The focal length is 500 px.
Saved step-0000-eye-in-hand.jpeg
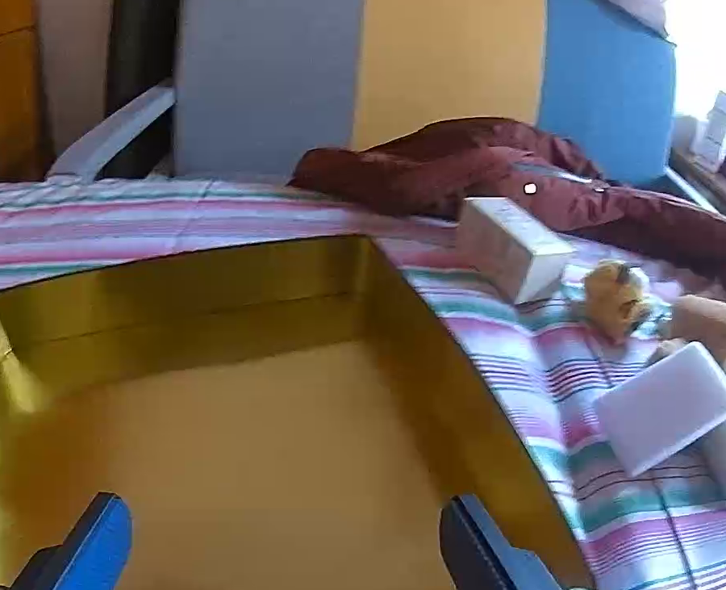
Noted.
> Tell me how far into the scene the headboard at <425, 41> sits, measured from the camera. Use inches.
35.6
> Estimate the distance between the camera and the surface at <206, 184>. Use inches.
20.0
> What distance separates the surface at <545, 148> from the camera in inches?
24.7
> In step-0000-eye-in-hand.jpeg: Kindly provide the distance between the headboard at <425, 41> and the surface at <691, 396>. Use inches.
33.7
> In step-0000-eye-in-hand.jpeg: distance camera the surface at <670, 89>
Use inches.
37.2
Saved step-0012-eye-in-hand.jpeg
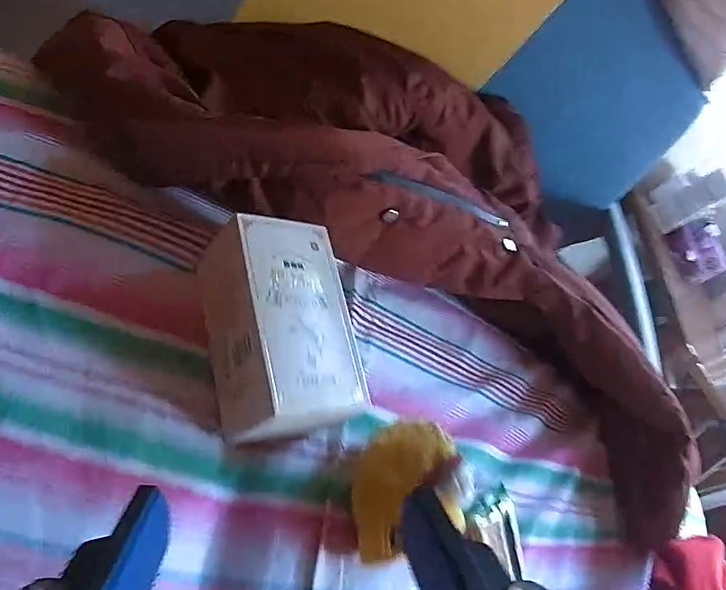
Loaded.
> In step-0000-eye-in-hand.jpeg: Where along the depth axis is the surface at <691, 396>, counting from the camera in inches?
10.5
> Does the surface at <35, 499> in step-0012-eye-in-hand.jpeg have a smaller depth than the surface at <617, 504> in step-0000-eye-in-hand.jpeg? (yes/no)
yes
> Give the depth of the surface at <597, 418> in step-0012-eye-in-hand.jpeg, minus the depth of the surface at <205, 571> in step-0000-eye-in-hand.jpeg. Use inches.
10.1
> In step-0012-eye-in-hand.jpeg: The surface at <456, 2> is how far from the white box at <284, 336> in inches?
26.3
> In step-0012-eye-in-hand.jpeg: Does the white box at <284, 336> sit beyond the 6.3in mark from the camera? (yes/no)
yes
